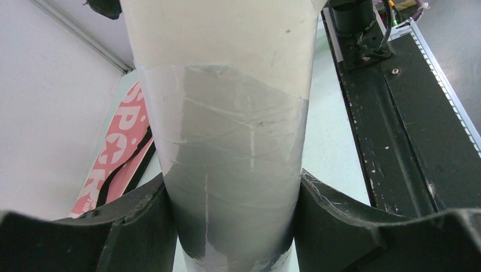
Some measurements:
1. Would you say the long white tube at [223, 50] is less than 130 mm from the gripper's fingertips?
Yep.
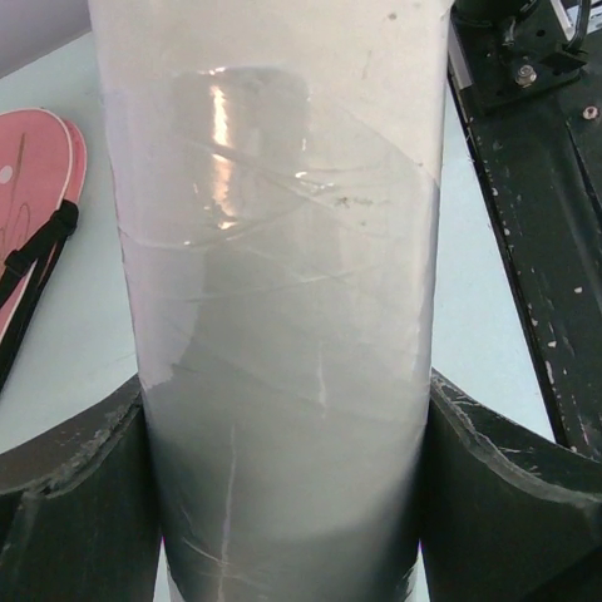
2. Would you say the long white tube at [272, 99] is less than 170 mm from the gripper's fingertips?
Yep.
